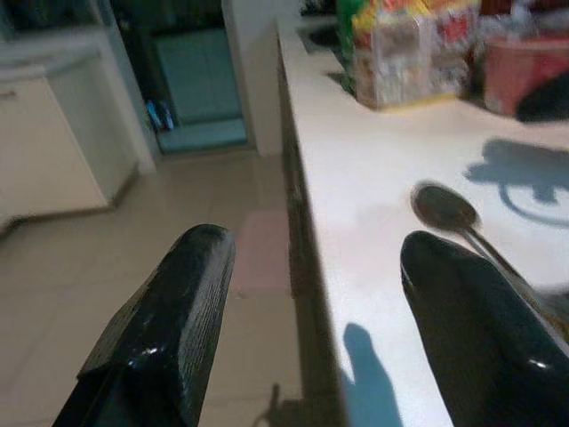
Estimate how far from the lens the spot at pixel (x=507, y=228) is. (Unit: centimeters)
26.1
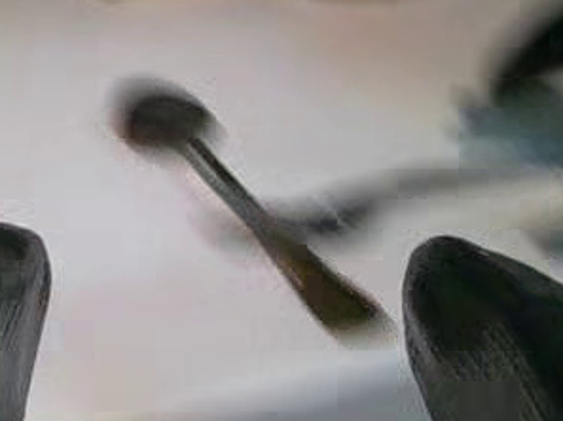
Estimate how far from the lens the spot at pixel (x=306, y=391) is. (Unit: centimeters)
20.8
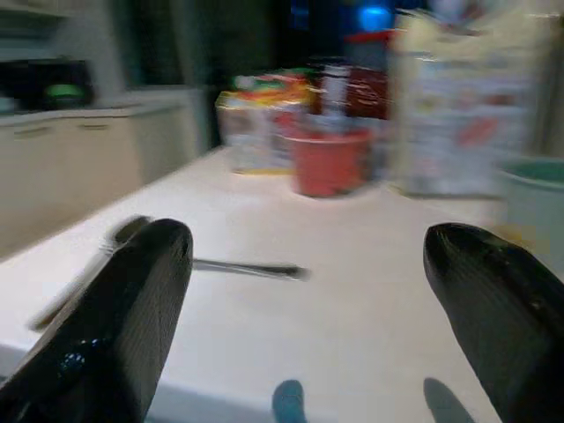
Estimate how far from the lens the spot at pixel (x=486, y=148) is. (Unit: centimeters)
41.5
